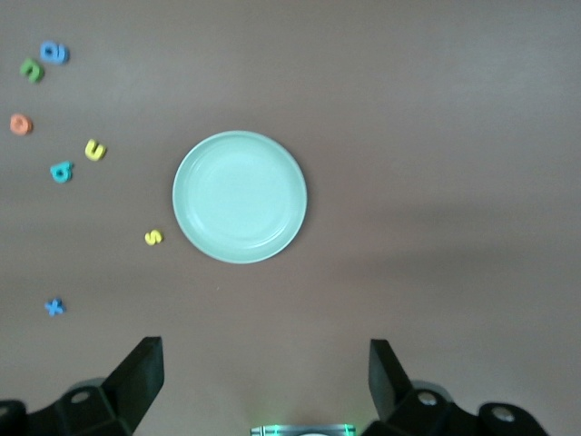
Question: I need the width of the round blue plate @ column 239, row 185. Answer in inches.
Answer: 7.8 inches

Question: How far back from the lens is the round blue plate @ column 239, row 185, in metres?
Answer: 0.536 metres

